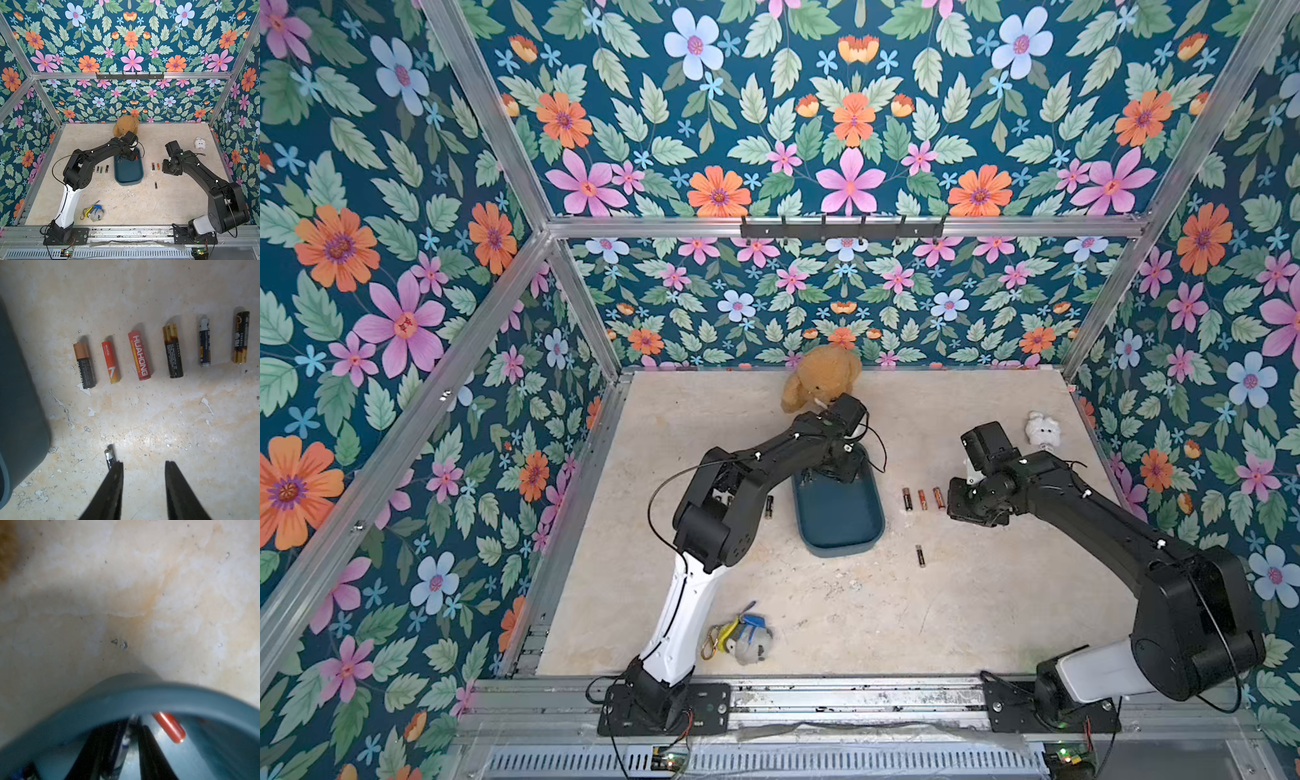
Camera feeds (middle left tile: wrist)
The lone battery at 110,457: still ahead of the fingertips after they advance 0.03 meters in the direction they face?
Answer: Yes
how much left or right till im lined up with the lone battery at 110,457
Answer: Something like 0.04 meters to the left.
